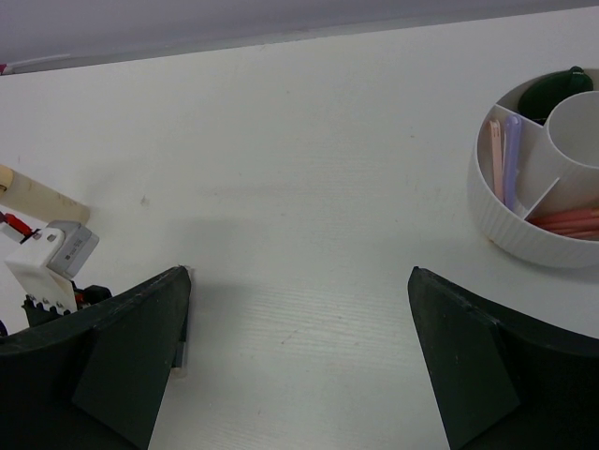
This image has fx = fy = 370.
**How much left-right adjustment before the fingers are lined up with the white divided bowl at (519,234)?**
169 mm to the right

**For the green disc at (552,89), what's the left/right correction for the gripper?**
207 mm to the right

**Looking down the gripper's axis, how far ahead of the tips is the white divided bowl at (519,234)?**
95 mm

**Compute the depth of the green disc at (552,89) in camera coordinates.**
296 mm

